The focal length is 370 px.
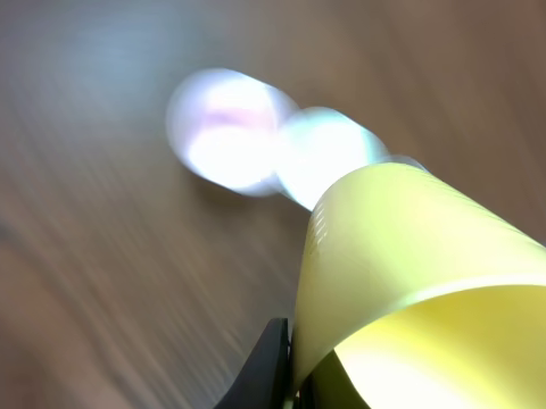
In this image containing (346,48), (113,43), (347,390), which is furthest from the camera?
(346,48)

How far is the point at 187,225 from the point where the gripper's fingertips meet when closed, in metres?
0.24

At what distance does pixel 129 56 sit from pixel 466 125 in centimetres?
34.5

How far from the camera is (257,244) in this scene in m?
0.34

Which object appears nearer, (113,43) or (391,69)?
(113,43)

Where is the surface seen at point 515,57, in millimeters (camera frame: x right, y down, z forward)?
(281, -171, 407)

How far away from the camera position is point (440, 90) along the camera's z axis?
38.3 cm

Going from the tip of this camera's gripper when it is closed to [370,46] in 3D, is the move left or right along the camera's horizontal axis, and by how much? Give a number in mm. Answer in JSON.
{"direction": "right", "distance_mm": 91}

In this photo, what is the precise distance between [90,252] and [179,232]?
2.79 inches

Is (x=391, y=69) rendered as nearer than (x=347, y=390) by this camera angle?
No

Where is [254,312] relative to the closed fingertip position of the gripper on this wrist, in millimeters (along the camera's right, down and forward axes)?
(-22, 68, 252)

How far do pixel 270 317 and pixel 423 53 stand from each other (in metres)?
0.31

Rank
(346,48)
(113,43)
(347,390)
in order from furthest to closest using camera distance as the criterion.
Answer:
(346,48) → (113,43) → (347,390)

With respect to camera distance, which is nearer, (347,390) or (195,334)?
(347,390)

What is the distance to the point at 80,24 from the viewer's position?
294 millimetres

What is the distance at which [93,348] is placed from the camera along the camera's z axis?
314 millimetres

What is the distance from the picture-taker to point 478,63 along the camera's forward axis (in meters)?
0.39

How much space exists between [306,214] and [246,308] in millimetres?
104

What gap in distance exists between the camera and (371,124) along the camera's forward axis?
14.38 inches

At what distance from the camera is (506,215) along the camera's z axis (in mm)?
419

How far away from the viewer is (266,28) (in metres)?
0.33

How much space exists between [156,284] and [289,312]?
0.413 ft

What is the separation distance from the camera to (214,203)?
13.03 inches

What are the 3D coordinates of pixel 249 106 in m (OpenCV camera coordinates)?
(-0.020, -0.087, 0.331)

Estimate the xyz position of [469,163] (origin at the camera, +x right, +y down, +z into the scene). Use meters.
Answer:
(0.220, -0.047, 0.400)

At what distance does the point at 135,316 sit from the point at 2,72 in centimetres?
21.4

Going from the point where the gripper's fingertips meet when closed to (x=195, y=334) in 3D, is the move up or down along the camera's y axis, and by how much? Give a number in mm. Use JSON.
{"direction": "down", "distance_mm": 83}
